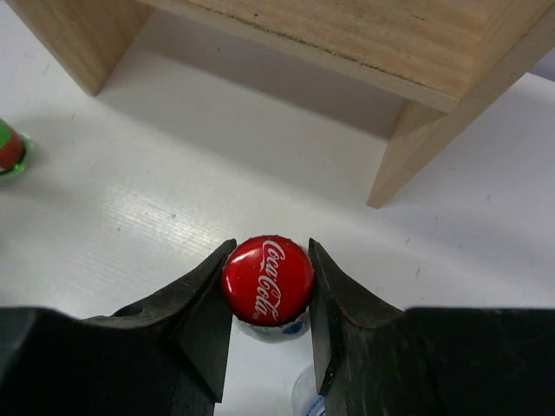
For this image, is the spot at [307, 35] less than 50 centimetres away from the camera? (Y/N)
Y.
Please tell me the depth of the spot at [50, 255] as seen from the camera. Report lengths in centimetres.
The camera is 37.9 centimetres from the spot at [50, 255].
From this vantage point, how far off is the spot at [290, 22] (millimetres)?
215 millimetres from the camera.
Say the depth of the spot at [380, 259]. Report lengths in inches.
Somewhere near 15.4 inches.
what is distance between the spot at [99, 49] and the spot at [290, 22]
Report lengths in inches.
I get 12.3 inches.
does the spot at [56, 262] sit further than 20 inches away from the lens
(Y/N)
N.
